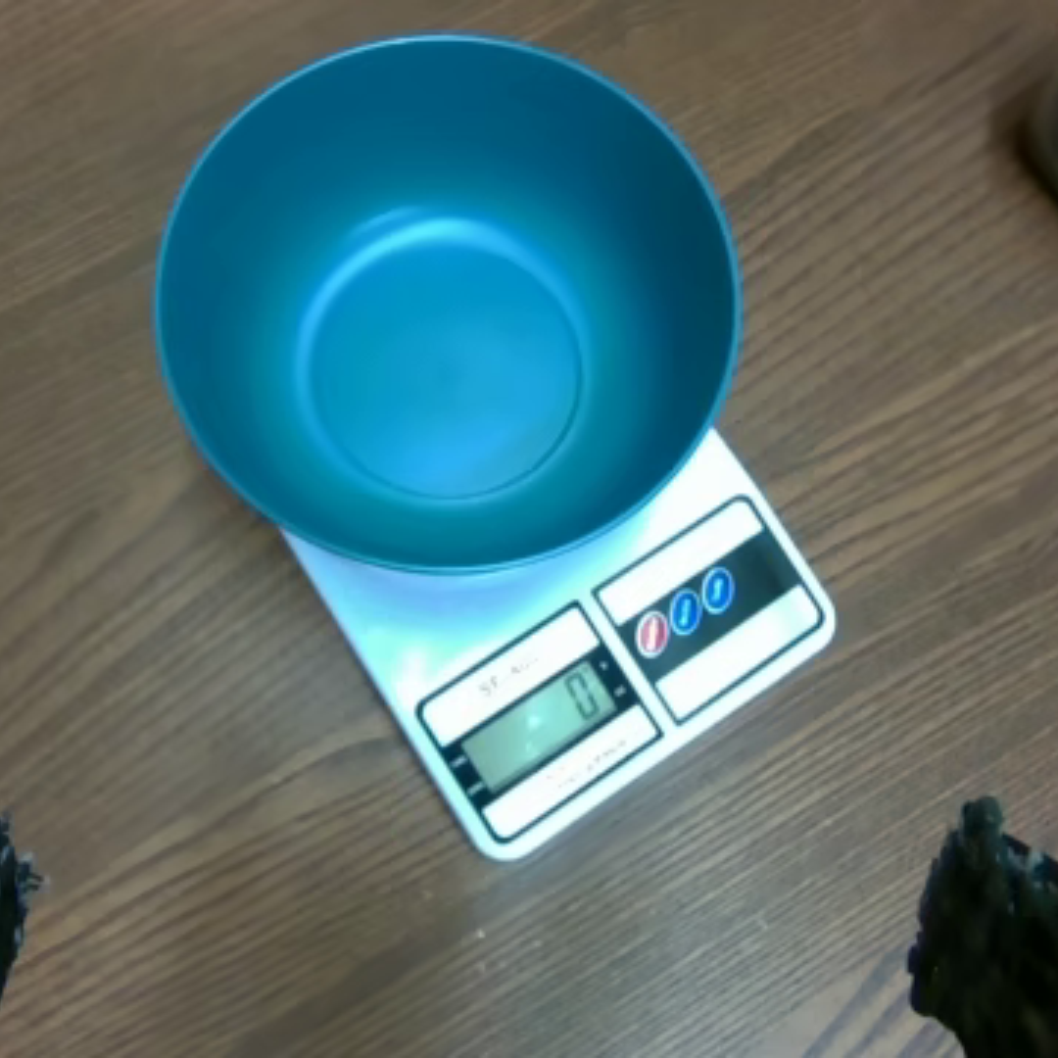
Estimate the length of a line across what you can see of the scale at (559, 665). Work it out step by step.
Actual span ≈ 15.1 cm
Opposite edges: (390, 707), (750, 484)
Span in pixels = sqrt((750 - 390)^2 + (707 - 484)^2) = 423 px
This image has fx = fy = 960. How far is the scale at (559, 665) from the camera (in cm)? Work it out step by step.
Depth = focal length * actual span / span in pixels = 960 * 15.1 / 423 = 34.3 cm
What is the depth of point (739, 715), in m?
0.348
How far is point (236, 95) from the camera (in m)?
0.405
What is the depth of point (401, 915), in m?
0.325
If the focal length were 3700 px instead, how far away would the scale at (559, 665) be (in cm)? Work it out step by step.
Depth = focal length * actual span / span in pixels = 3700 * 15.1 / 423 = 132.1 cm
